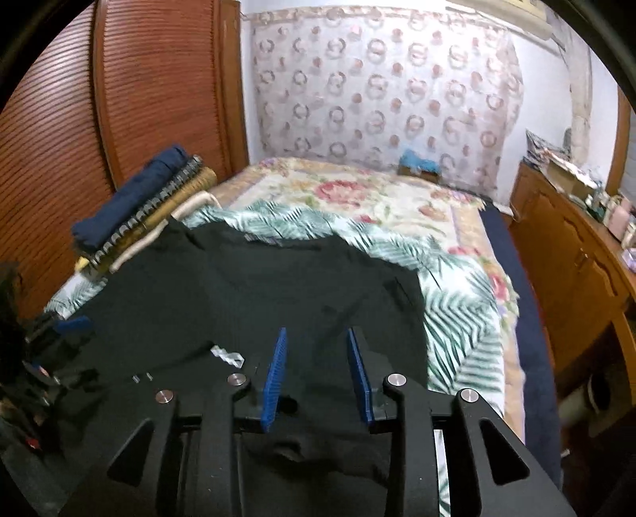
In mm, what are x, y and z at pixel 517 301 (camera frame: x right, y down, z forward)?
(579, 99, 563)

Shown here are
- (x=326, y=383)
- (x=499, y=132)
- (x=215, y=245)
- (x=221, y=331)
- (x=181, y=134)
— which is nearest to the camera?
(x=326, y=383)

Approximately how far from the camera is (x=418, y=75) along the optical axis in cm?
129.0

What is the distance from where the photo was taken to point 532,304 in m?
0.558

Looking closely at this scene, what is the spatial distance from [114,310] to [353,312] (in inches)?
10.08

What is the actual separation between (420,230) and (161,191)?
0.787 m

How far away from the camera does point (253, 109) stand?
185.9 centimetres

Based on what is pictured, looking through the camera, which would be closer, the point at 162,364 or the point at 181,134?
the point at 162,364

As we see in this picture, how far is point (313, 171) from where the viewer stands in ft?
4.197

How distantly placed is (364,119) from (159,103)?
1.480 meters

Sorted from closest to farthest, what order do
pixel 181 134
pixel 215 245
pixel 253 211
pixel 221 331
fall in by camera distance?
1. pixel 221 331
2. pixel 215 245
3. pixel 253 211
4. pixel 181 134

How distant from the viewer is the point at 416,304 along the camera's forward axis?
214mm

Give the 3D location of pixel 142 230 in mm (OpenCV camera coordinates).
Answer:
(-292, -62, 326)

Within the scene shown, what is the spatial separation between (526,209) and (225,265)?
6.317 ft

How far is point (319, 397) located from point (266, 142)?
2.339m

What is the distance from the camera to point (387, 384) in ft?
0.234

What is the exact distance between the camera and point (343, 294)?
22.5cm

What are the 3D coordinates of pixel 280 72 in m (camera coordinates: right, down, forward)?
(-0.344, -1.613, 1.566)

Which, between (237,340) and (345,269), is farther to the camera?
(345,269)

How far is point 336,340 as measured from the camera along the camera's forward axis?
0.188 meters

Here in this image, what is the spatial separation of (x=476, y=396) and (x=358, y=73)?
6.707ft

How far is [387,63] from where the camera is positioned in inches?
51.25

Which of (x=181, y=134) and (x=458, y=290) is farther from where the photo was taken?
(x=181, y=134)
